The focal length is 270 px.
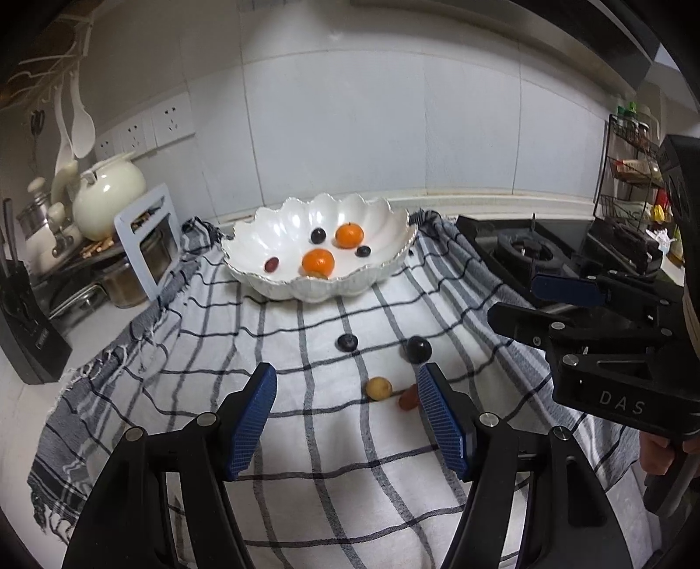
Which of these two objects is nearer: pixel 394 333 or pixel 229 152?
pixel 394 333

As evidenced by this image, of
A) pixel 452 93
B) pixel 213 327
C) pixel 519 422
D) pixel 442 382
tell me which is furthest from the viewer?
pixel 452 93

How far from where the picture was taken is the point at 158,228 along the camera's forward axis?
395mm

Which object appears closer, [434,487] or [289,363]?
[434,487]

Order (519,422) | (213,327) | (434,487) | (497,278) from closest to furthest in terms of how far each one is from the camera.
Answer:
(434,487) < (519,422) < (497,278) < (213,327)

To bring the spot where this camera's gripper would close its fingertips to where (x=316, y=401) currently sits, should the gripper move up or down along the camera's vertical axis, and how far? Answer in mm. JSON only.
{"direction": "down", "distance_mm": 62}

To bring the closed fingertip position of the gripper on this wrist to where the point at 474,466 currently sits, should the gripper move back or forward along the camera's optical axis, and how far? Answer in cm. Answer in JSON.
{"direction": "back", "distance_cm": 7.0}

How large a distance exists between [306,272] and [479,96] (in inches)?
20.27

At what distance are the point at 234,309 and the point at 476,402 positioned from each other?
1.041 feet

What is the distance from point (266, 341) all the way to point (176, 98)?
1.547 feet

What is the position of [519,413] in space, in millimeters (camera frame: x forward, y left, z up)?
(199, -164, -110)

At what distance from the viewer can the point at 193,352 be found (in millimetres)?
291

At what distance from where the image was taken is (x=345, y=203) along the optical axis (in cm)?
48.3

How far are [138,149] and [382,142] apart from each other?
491mm

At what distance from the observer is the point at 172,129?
0.353 metres

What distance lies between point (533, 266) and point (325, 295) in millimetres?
259

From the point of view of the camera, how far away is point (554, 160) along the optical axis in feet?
1.637

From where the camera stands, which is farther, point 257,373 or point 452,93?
point 452,93

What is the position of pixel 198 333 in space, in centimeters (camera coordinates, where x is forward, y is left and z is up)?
(31.7, 19.6, -4.8)

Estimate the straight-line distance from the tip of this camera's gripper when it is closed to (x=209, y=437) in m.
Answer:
0.076

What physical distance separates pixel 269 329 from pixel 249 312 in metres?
0.045

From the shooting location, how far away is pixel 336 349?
28.7 cm

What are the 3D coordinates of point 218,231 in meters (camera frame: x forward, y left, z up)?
(0.477, 0.252, 0.129)

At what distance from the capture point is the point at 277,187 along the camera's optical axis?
48.2cm

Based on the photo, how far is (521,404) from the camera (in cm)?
20.1

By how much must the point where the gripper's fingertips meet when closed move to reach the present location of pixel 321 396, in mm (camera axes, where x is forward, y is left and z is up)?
(111, 23, -58)

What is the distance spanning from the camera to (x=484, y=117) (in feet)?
1.405
